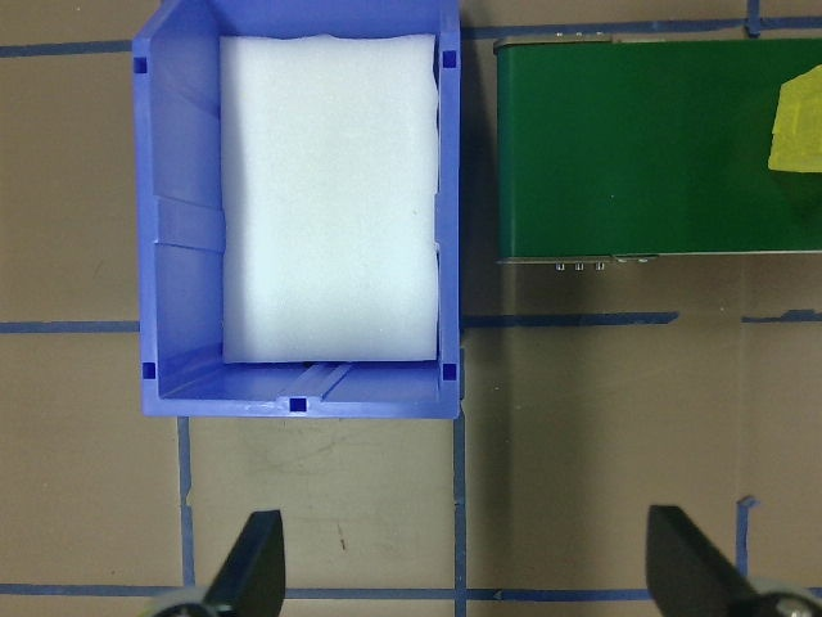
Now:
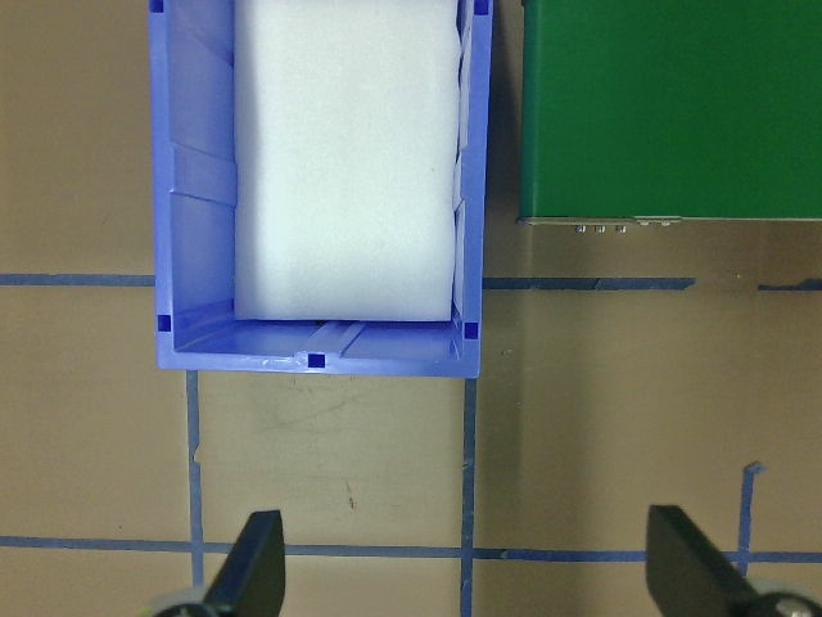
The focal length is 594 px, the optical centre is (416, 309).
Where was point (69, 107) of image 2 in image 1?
[64, 160]
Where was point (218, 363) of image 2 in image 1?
[202, 408]
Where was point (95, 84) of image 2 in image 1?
[89, 138]
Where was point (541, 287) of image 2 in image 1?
[526, 324]
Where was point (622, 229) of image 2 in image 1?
[600, 266]
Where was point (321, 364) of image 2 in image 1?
[303, 408]
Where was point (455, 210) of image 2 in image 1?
[437, 251]
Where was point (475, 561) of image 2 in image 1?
[469, 602]
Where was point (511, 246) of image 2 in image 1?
[495, 284]
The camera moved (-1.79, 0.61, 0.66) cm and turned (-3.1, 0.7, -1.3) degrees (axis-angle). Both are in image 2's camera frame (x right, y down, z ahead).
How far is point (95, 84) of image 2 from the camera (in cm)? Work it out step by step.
In image 1: (89, 138)
Lens distortion: small
With the camera's turn undone = (89, 138) rotated by (3.1, -0.7, 1.3) degrees = (78, 94)
Shift in x = 78 - 95 = -17 px
Pixels from centre = 78 - 416 = -338 px
Depth = (focal length * move right - pixels from centre * move ahead) / shift = (594 * (-1.79) - (-338) * 0.66) / (-17) = (-1063.26 - (-223.08)) / (-17) = -840.18 / (-17) = 49.4 cm
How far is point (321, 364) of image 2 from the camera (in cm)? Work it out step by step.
In image 1: (303, 408)
Lens distortion: small
With the camera's turn undone = (303, 408) rotated by (3.1, -0.7, 1.3) degrees = (294, 373)
Shift in x = 294 - 321 = -27 px
Pixels from centre = 294 - 416 = -122 px
Depth = (focal length * move right - pixels from centre * move ahead) / shift = (594 * (-1.79) - (-122) * 0.66) / (-27) = (-1063.26 - (-80.52)) / (-27) = -982.74 / (-27) = 36.4 cm
